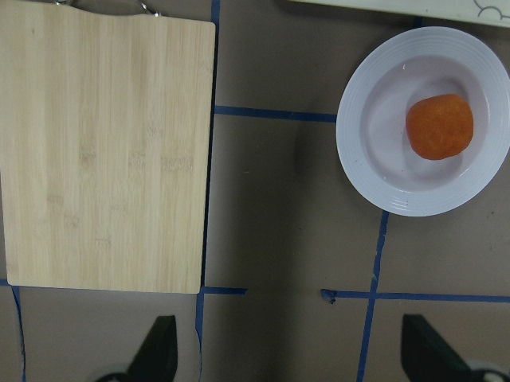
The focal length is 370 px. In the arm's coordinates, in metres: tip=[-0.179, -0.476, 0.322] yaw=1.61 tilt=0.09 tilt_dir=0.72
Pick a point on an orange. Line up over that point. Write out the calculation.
Orange: at (440, 127)
Where the gripper would land: (252, 192)
Gap right in the picture ≈ 0.208 m
Gap up in the picture ≈ 0.081 m
Picture right, in the arm's axes = (cos(yaw), sin(yaw)) = (cos(1.61), sin(1.61)) = (-0.039, 0.999)
Picture up, in the arm's axes = (-sin(yaw), cos(yaw)) = (-0.999, -0.039)
Move = gap right × picture right + gap up × picture up = 0.208 × (-0.039, 0.999) + 0.081 × (-0.999, -0.039) = (-0.089, 0.205) m
Goal = tip + move = (-0.179, -0.476) + (-0.089, 0.205) = (-0.268, -0.271) m
Distance to move = √((-0.089)² + 0.205²) = 0.223 m
Lined up before moving (within 0.02 m)? 0.223 ≥ 0.02, so no
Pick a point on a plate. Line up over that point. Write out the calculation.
Plate: at (429, 61)
Where the gripper would land: (252, 192)
Gap right in the picture ≈ 0.211 m
Gap up in the picture ≈ 0.158 m
Picture right, in the arm's axes = (cos(yaw), sin(yaw)) = (cos(1.61), sin(1.61)) = (-0.039, 0.999)
Picture up, in the arm's axes = (-sin(yaw), cos(yaw)) = (-0.999, -0.039)
Move = gap right × picture right + gap up × picture up = 0.211 × (-0.039, 0.999) + 0.158 × (-0.999, -0.039) = (-0.166, 0.205) m
Goal = tip + move = (-0.179, -0.476) + (-0.166, 0.205) = (-0.345, -0.271) m
Distance to move = √((-0.166)² + 0.205²) = 0.264 m
Lined up before moving (within 0.02 m)? 0.264 ≥ 0.02, so no
